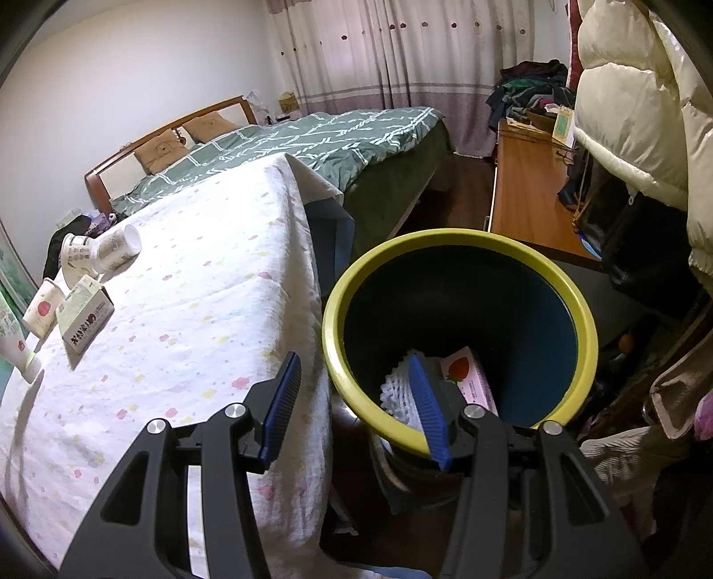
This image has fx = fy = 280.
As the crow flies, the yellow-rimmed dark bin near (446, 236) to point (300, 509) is 27.2cm.
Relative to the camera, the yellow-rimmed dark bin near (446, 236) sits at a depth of 27.6cm.
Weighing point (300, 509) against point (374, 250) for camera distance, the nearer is point (300, 509).
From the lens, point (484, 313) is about 30.3cm away.
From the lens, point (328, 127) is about 154.5cm away.
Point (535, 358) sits 23.1cm from the camera.
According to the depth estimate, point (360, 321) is 25.6cm from the camera.
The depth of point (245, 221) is 26.6cm.
